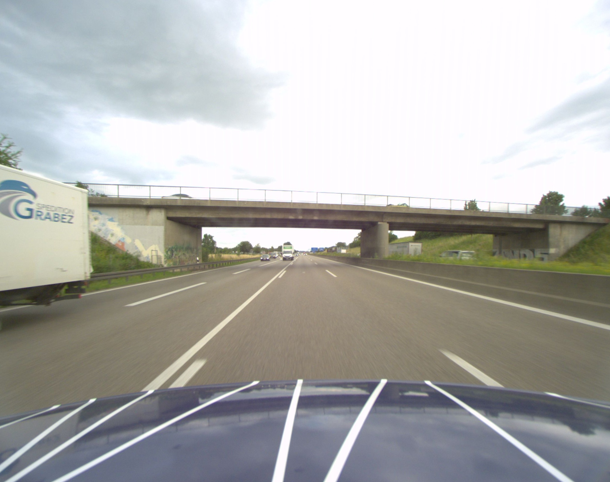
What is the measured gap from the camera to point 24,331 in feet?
18.0

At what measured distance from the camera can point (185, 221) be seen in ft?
82.4

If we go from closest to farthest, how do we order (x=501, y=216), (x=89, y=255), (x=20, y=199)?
(x=20, y=199), (x=89, y=255), (x=501, y=216)

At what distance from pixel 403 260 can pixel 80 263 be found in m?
16.7

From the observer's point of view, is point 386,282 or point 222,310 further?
point 386,282

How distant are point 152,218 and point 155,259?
364 centimetres

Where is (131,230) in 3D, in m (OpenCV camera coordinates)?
(-15.29, -0.86, 21.58)

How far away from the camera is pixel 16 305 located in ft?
18.8

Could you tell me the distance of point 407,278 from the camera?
575 inches

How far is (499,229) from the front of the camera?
35.2 metres

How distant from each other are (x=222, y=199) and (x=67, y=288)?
1714cm

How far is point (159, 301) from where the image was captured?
875 cm

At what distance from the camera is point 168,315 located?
6.82 metres

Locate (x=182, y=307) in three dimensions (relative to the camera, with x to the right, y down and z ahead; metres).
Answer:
(-3.97, 2.15, 7.81)

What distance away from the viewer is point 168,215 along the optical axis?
22608mm

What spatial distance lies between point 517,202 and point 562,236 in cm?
838

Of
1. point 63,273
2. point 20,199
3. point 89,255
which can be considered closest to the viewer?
point 20,199

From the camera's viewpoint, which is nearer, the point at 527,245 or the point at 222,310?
the point at 222,310

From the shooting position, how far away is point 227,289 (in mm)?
11586

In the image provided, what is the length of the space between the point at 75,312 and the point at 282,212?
61.5 feet

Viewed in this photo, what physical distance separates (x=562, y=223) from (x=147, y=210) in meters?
46.0

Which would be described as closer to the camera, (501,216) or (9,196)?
(9,196)

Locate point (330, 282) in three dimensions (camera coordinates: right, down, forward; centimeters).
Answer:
(135, 226, 1332)
